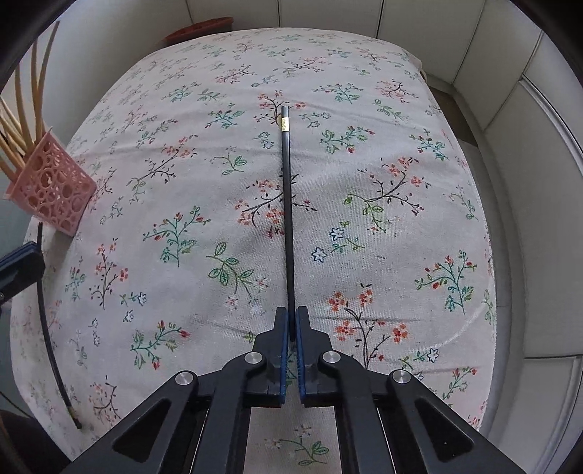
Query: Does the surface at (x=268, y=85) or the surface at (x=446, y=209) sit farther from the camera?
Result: It's the surface at (x=268, y=85).
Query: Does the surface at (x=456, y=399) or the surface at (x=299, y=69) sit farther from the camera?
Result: It's the surface at (x=299, y=69).
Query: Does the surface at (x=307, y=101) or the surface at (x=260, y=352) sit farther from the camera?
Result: It's the surface at (x=307, y=101).
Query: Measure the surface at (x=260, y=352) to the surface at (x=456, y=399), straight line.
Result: Best guess: 0.141 m.
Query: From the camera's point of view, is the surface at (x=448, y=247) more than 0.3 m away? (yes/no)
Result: no
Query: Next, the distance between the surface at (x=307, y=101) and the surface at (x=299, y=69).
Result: 0.083 m or so.
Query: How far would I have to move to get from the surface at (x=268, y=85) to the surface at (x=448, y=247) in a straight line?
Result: roughly 0.242 m
